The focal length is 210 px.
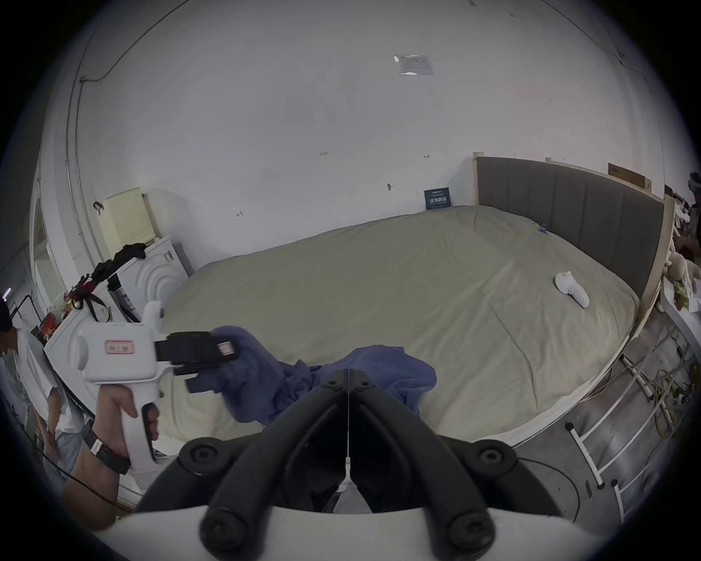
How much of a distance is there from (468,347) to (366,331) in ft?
0.732

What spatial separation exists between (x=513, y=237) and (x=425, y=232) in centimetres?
38.1

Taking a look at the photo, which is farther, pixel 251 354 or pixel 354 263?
pixel 354 263

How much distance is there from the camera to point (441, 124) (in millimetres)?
958

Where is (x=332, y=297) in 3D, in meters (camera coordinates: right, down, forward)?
(-0.052, 0.048, 0.606)

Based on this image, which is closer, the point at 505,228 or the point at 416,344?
the point at 416,344

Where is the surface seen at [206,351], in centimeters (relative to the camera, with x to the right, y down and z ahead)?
(-18.9, 9.3, 22.1)

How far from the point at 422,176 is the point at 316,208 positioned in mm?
686

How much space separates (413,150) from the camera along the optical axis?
1.055 meters

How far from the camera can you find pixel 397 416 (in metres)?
0.063

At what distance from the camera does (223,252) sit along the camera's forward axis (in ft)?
4.371

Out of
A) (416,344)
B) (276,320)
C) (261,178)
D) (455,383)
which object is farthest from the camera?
(261,178)

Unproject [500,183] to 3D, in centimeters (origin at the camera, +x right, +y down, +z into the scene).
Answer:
(79.2, -51.9, 83.5)

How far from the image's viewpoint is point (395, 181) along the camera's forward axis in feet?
3.781

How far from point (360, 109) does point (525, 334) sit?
1290 mm

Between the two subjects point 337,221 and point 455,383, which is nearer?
point 455,383

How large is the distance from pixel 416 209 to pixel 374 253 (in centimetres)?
65.9

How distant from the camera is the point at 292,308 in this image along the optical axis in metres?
0.604

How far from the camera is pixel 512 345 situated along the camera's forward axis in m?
0.320

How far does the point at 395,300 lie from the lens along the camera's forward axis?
530mm

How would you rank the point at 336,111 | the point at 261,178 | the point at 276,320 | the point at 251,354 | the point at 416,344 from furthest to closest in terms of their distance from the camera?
the point at 261,178 → the point at 336,111 → the point at 276,320 → the point at 416,344 → the point at 251,354

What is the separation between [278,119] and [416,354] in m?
1.343

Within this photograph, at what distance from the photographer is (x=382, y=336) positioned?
1.438ft
